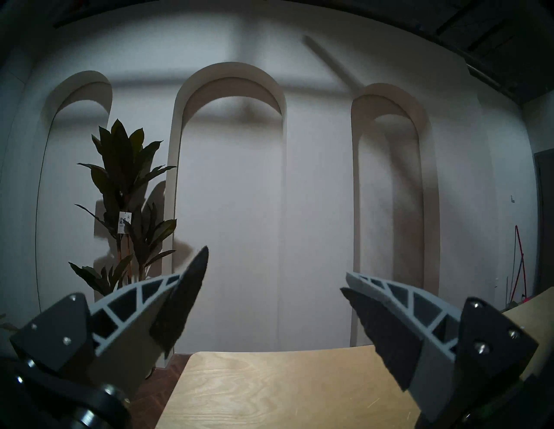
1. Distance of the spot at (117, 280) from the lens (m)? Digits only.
1.07
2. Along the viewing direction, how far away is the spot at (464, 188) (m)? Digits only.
1.64
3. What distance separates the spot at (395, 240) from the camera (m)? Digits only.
1.72
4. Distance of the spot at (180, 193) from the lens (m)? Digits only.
1.54
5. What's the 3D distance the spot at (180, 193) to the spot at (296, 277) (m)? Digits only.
1.04
